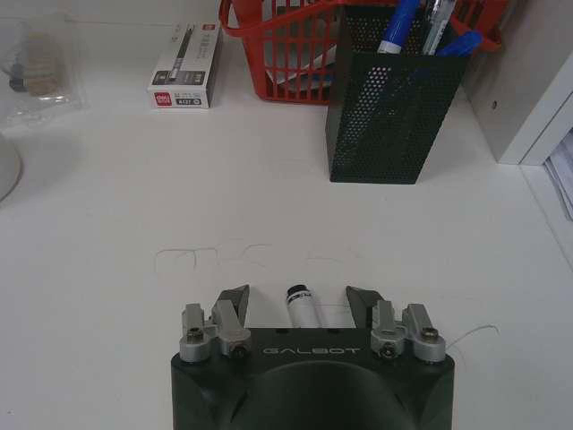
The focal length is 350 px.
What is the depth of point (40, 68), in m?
0.37
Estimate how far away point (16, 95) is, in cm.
34.6
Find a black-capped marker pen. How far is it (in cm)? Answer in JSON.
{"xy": [302, 305], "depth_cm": 21.1}
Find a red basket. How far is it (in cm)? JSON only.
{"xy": [289, 55], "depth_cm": 30.9}
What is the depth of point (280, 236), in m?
0.26
